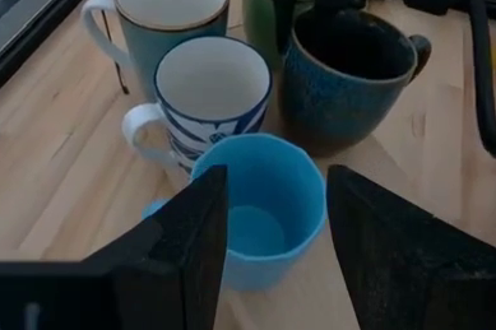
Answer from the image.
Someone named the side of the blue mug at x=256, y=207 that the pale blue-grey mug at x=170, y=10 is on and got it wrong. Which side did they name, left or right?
Right.
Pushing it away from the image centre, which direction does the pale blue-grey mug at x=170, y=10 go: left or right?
Left.
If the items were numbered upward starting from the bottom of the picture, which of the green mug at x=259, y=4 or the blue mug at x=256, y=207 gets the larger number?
The green mug.
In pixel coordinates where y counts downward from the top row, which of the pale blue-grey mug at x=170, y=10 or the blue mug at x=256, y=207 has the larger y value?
The blue mug.
